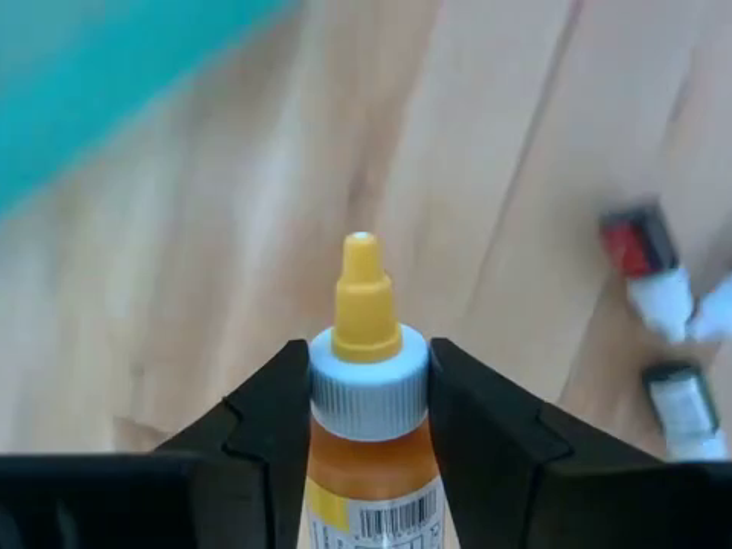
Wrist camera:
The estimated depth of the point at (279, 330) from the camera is 19.6 cm.
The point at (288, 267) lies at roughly 19.2 cm from the camera.
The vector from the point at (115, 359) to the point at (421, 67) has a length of 16.9 cm.
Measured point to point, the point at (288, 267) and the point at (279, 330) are 2.6 cm apart.
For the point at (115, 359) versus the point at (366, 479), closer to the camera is the point at (366, 479).
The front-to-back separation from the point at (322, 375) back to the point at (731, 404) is 9.3 cm.
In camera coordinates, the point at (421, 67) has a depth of 17.9 cm.
